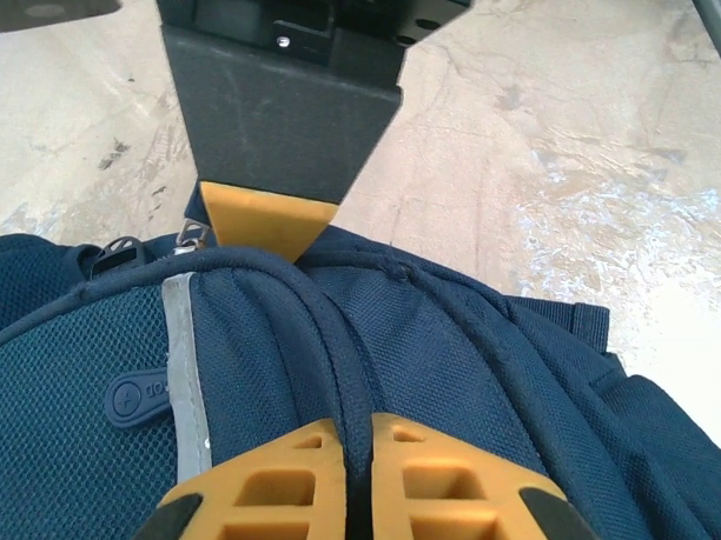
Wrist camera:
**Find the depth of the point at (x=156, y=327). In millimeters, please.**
122 millimetres.

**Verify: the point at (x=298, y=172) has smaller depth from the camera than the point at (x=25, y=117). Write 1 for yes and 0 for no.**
1

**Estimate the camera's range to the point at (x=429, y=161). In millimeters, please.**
289 millimetres.

